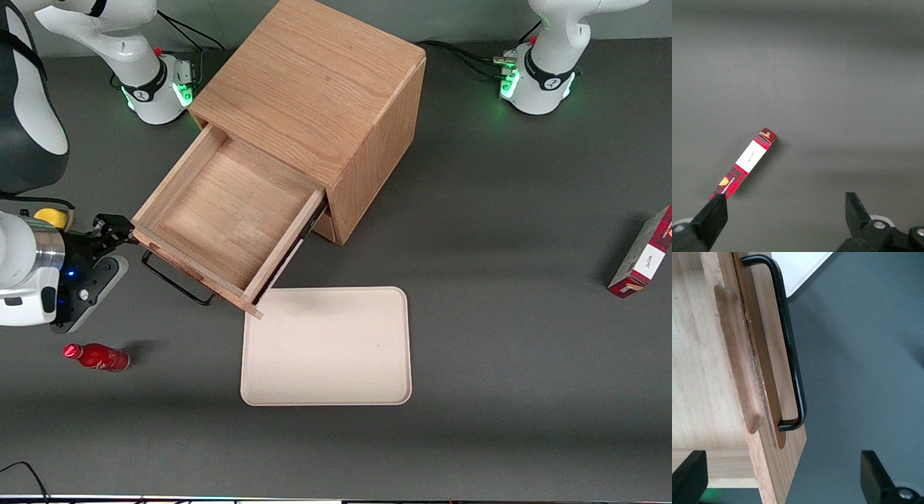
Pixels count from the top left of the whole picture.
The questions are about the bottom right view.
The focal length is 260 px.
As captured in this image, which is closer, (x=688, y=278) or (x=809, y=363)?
(x=688, y=278)

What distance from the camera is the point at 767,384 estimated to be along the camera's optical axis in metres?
0.251

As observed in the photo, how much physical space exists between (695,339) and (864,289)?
0.959 feet

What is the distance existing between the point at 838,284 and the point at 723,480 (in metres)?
0.357

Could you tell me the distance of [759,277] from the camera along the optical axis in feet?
0.839

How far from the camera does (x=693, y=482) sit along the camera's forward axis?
12.5 centimetres

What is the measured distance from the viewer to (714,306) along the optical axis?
20.3 centimetres

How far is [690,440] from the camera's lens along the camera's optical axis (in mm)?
373

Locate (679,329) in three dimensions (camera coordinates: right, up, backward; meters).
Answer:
(-0.148, 0.061, -0.325)

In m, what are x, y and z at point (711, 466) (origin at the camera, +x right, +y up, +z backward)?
(-0.105, -0.107, -0.322)

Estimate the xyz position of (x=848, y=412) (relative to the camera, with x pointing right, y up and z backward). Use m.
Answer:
(0.101, -0.069, -0.532)

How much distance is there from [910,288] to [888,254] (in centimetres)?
6.7

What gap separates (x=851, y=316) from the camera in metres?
0.468

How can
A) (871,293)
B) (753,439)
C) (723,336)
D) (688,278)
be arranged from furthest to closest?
1. (871,293)
2. (688,278)
3. (753,439)
4. (723,336)

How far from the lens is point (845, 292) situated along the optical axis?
457 millimetres

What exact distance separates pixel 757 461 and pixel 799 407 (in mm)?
62

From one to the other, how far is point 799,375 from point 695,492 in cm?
14.3

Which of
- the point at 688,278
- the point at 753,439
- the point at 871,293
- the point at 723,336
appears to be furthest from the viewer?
the point at 871,293

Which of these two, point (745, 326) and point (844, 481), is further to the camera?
point (844, 481)

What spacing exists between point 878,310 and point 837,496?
1.383ft

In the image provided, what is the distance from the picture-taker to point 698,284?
0.300m

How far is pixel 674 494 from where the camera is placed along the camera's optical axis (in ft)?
0.354

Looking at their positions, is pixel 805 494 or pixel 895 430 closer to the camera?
pixel 895 430
